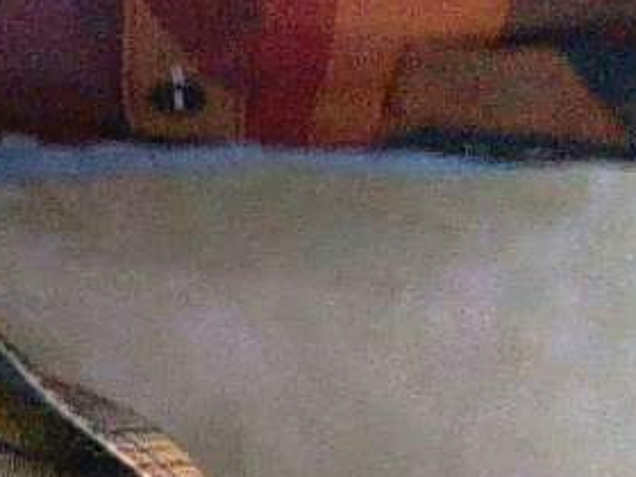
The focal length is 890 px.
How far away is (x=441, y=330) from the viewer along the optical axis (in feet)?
0.988

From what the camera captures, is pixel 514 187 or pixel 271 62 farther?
pixel 514 187

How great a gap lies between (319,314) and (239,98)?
108 mm

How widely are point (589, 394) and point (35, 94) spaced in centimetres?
20.1

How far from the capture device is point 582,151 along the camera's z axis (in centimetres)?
22.0

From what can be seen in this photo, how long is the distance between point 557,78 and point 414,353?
0.123m

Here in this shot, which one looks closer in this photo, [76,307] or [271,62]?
[271,62]

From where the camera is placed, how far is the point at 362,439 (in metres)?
0.289

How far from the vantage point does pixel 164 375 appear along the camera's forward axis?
0.934 ft

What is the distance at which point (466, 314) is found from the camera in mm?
303

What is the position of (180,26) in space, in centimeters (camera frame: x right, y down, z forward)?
(-3.1, -4.7, 19.4)

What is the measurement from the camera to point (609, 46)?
7.80 inches

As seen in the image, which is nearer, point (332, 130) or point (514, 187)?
point (332, 130)

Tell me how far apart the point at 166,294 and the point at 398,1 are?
0.455ft

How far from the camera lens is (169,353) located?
0.287m

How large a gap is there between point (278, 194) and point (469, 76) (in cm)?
11.7

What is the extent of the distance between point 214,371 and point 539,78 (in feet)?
0.468

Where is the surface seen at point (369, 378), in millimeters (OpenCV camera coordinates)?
(16, 46, 294)

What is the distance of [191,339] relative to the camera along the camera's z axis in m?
0.289

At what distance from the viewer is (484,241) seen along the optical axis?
1.018 feet

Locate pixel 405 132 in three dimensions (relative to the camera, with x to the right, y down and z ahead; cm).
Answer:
(2.0, -2.6, 21.9)
